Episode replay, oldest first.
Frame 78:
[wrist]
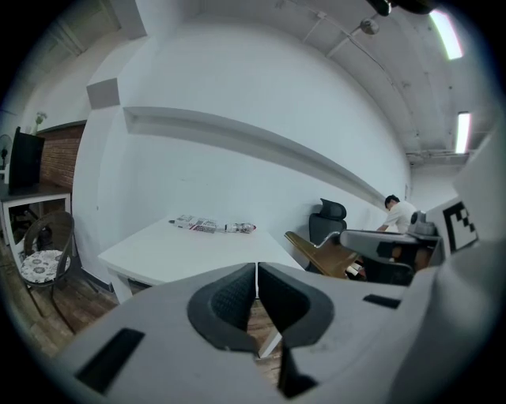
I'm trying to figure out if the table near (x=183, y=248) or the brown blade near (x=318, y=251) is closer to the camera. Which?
The brown blade.
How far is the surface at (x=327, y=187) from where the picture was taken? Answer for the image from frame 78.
1093 millimetres.
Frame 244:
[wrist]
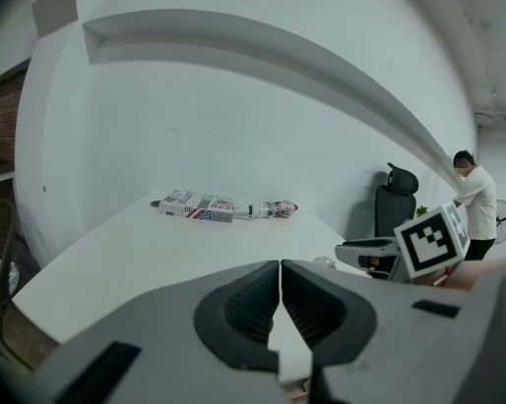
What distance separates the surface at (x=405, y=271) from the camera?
121 millimetres.
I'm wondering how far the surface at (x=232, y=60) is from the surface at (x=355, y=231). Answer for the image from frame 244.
1208 millimetres.
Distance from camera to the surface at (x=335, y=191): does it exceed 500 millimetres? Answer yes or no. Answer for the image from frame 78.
Yes.
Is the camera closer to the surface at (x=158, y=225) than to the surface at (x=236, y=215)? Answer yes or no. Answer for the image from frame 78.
Yes.
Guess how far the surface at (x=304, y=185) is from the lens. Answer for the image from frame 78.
1022 millimetres.
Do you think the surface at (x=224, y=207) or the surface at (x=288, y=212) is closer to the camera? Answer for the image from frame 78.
The surface at (x=224, y=207).
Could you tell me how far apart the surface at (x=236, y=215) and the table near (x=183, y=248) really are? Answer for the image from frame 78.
489 millimetres.
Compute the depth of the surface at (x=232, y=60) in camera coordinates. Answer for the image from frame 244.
467 millimetres.
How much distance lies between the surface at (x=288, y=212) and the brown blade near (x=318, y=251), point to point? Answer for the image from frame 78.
849 millimetres.
